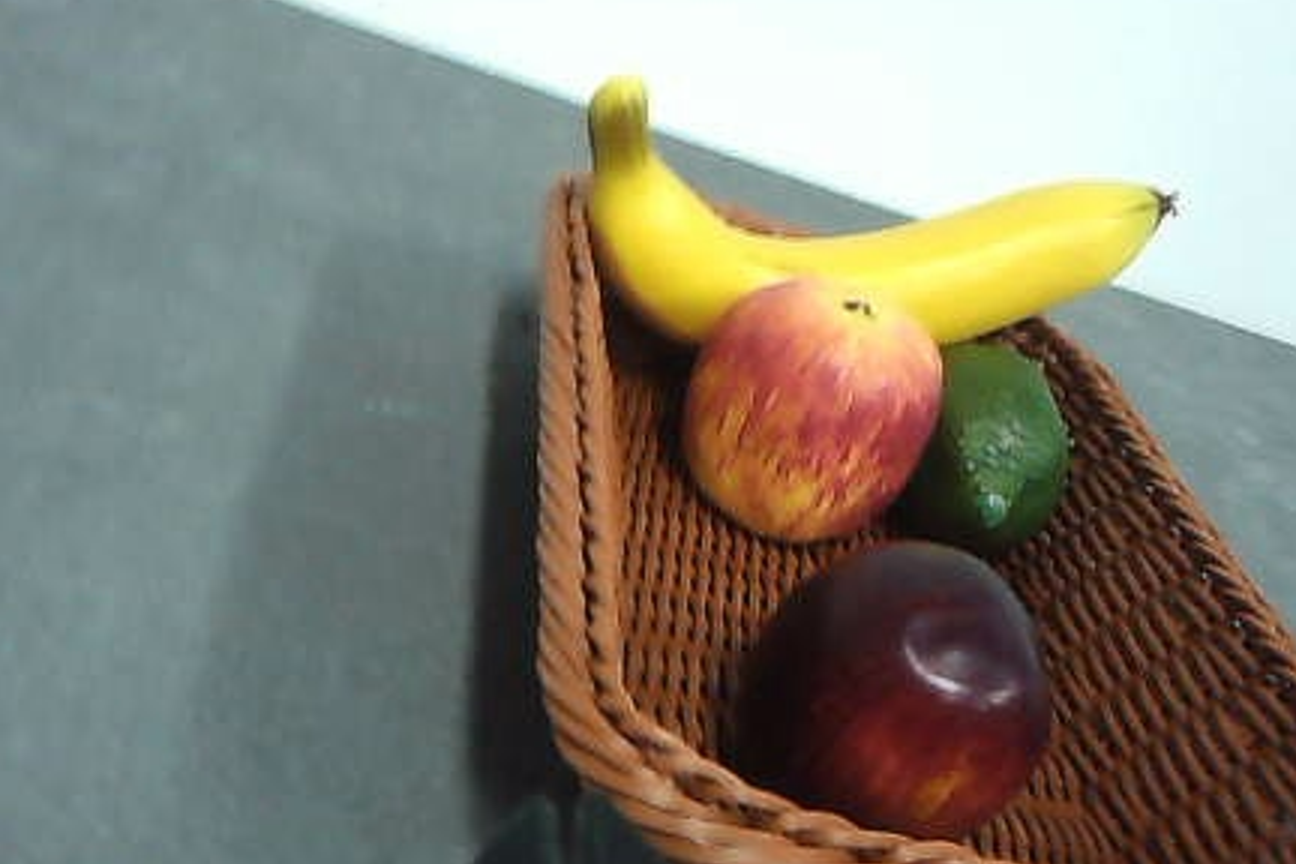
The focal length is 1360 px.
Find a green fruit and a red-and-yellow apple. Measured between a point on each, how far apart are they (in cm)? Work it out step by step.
Green fruit: pixel (988, 478), depth ≈ 39.4 cm
Red-and-yellow apple: pixel (808, 415), depth ≈ 36.2 cm
Gap in the image plane ≈ 6.0 cm
Depth gap = 39.4 - 36.2 = 3.2 cm
Total distance = √(gap in the image plane² + depth gap²) = √(6.0² + 3.2²) = 6.8 cm
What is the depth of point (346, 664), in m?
0.308
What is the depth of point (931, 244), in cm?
43.4
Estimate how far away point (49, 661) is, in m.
0.278
